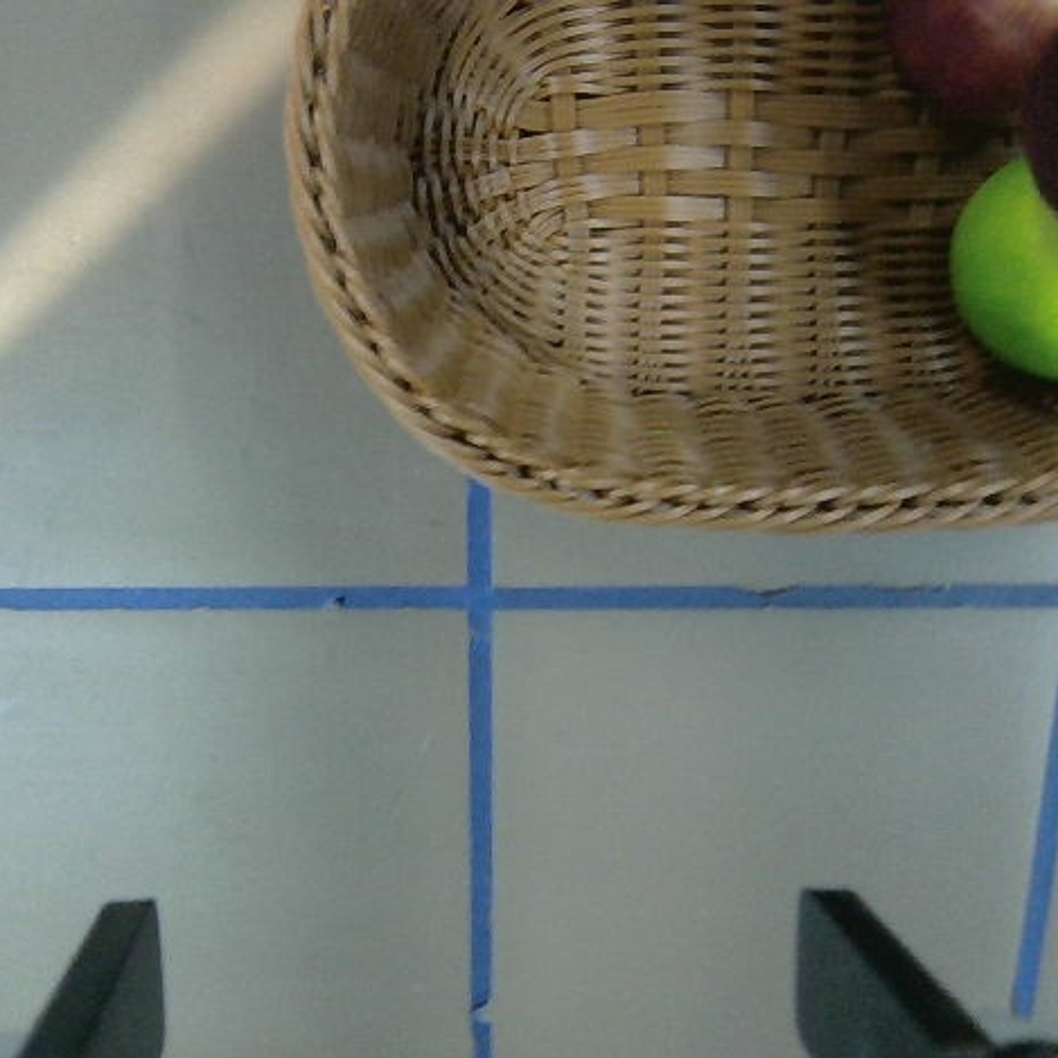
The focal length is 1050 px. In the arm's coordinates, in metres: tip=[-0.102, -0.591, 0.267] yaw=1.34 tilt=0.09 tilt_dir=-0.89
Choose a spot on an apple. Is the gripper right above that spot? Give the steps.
Apple: pixel (968, 55)
Going straight down, the gripper lands at: (463, 560)
Gap right in the image ≈ 0.156 m
Gap up in the image ≈ 0.168 m
Image right, in the arm's axes = (cos(yaw), sin(yaw)) = (cos(1.34), sin(1.34)) = (0.229, 0.973)
Image up, in the arm's axes = (-sin(yaw), cos(yaw)) = (-0.973, 0.229)
Move = gap right · image right + gap up · image up = 0.156 · (0.229, 0.973) + 0.168 · (-0.973, 0.229) = (-0.128, 0.190) m
Target = tip + move = (-0.102, -0.591) + (-0.128, 0.190) = (-0.230, -0.401) m
Length of the move = √((-0.128)² + 0.190²) = 0.229 m
Lined up (within 0.02 m)? 0.229 ≥ 0.02, so no
